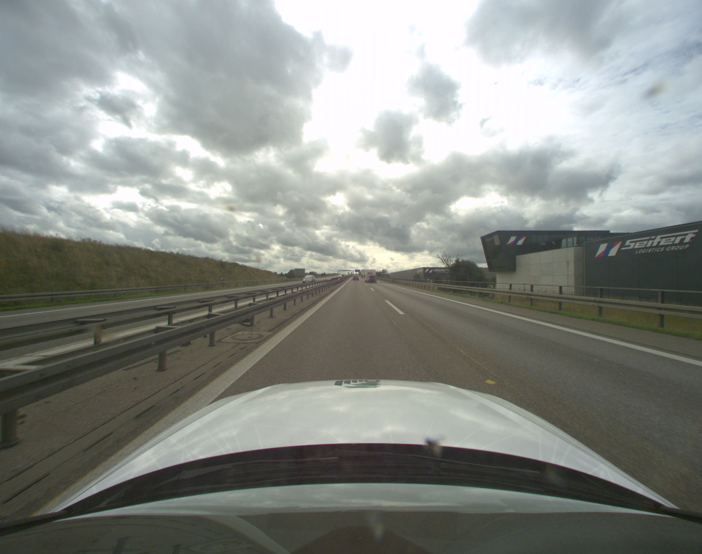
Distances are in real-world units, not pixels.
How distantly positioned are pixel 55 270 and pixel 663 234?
92983 millimetres

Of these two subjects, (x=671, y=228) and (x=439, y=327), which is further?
(x=671, y=228)

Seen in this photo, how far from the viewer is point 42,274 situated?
2267 centimetres

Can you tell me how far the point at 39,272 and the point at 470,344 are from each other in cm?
3231

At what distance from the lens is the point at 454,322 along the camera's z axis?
341 inches

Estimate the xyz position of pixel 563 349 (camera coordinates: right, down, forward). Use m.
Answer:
(4.26, 1.42, 5.55)

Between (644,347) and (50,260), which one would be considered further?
(50,260)

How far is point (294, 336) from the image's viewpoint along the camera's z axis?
7.10 m

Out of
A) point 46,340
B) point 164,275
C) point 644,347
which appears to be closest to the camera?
point 46,340

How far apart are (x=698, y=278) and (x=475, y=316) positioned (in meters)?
69.7

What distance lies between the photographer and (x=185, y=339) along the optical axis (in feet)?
15.2

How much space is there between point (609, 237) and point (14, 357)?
309 ft

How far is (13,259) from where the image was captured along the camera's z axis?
22050 mm

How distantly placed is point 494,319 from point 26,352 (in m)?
11.9

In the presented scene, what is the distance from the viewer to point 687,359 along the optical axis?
15.8 ft

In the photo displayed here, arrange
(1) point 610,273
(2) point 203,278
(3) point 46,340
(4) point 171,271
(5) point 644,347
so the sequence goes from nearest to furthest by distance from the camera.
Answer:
(3) point 46,340 → (5) point 644,347 → (4) point 171,271 → (2) point 203,278 → (1) point 610,273

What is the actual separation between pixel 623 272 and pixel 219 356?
87.8 m

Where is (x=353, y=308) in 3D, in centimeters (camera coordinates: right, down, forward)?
(12, 143, 1293)

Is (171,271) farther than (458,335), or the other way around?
(171,271)

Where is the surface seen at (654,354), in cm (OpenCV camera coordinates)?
(563, 142, 513)

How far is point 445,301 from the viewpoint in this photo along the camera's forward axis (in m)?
16.0

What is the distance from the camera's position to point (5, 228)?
24325 millimetres

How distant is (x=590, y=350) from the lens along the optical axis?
540 cm
